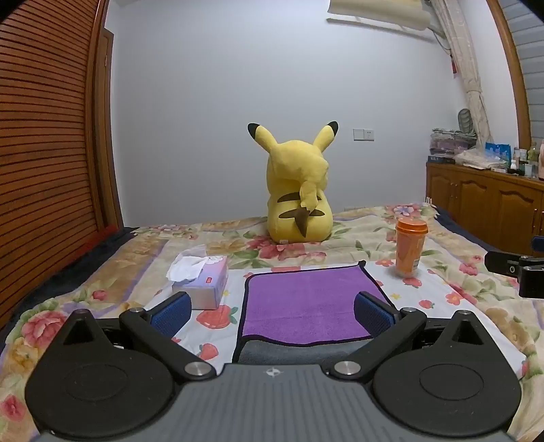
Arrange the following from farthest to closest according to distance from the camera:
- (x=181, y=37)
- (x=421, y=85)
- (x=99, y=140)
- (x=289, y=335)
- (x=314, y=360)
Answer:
(x=421, y=85) > (x=181, y=37) > (x=99, y=140) > (x=289, y=335) > (x=314, y=360)

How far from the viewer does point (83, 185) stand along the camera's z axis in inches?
29.34

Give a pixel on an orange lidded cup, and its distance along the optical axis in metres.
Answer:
(409, 246), 0.542 metres

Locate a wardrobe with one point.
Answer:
[40, 153]

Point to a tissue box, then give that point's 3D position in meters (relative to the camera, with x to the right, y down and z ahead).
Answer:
[201, 282], at (-0.149, 0.093, 0.489)

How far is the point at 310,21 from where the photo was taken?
1.463 meters

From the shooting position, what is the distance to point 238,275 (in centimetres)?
64.9

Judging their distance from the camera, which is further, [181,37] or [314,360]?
[181,37]

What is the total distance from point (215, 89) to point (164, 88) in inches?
16.19

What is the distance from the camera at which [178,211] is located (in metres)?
1.904

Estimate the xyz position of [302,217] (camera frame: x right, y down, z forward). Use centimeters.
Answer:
(9.1, -6.0, 83.4)

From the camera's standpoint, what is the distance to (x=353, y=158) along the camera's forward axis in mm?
1844

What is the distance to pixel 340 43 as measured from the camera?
153.3 cm

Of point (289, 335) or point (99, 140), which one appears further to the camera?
point (99, 140)

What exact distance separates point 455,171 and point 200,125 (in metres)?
1.928

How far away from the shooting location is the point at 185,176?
182.0cm

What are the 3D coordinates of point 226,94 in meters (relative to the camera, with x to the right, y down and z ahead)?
(-0.360, -1.049, 1.640)

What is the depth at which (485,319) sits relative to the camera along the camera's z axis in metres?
0.352

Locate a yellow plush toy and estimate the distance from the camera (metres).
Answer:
(296,190), 0.864 metres

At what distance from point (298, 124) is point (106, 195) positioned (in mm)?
1398

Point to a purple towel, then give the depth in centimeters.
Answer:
(306,299), 51.3 centimeters

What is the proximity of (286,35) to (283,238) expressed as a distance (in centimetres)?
167.7
